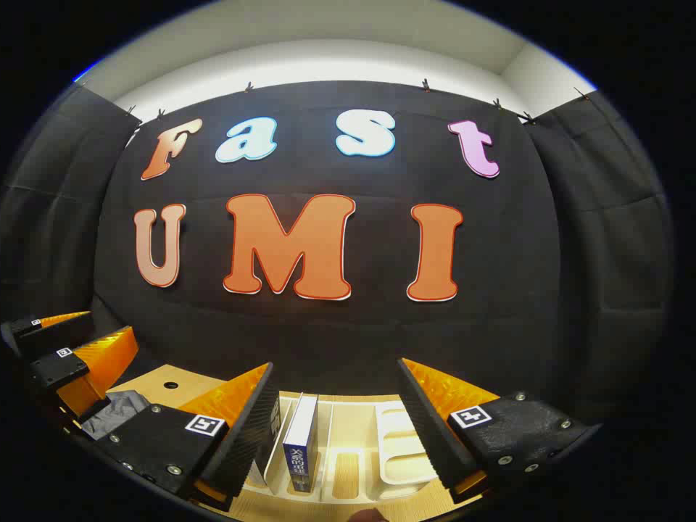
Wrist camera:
1. Please tell me the depth of the surface at (145, 250) as seen from the camera. I need it in cm. A rough figure will do. Digits only.
59
2. Let me know the depth of the surface at (233, 120). I need it in cm. A rough figure will do. Digits only.
60
3. Depth reading at the surface at (465, 228), in cm? A rough figure will do. Digits only.
60
4. Give me the depth of the surface at (236, 197). I need it in cm. A rough figure will do. Digits only.
59
5. Determine the distance from the surface at (233, 120) to the surface at (214, 220). I need it in cm. A rough figure will do. Digits only.
42
6. How far back from the lens is the surface at (489, 353), in cm? A rough figure will do. Digits only.
62
